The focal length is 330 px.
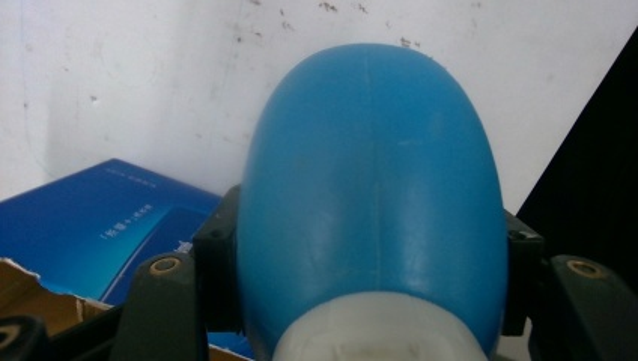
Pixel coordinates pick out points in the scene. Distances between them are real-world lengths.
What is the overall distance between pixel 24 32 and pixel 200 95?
16.1cm

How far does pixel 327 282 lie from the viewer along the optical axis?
0.200ft

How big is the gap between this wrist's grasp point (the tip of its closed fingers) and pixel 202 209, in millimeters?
209

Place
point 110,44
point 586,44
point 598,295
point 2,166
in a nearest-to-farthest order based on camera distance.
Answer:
point 598,295
point 586,44
point 110,44
point 2,166

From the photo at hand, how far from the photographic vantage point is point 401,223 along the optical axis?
64 millimetres

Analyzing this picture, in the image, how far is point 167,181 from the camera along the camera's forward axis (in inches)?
12.33

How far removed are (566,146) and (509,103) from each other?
0.069 meters

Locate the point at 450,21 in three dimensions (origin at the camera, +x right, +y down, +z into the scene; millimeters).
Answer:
(104, -126, 258)

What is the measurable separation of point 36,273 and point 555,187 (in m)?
0.397

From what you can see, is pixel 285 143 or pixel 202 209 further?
pixel 202 209

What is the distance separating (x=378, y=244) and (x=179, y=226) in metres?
0.231

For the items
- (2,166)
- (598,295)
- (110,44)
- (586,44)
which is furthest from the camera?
(2,166)

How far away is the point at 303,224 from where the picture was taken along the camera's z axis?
65 mm

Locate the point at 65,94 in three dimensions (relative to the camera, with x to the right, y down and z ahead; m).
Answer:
(-0.236, -0.081, 0.301)

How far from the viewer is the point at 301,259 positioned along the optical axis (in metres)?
0.063

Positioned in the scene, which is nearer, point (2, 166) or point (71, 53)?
point (71, 53)

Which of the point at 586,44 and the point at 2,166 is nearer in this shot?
the point at 586,44

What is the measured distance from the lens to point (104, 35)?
0.917 feet

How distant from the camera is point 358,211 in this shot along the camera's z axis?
0.212 feet

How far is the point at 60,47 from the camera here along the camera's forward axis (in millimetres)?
286

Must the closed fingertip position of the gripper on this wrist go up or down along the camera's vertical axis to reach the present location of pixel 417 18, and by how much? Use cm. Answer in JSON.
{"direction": "up", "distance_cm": 13.6}

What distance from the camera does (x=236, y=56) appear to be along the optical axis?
0.278 meters

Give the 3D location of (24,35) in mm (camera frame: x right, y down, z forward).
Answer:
(-258, -128, 285)

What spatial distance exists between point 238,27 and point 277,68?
45 mm

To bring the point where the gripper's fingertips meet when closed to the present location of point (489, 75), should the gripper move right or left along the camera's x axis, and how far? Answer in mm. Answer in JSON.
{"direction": "right", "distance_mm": 132}

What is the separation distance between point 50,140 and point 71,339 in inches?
13.49

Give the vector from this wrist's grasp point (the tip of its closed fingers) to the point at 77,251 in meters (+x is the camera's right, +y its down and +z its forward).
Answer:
(-0.158, 0.036, 0.086)
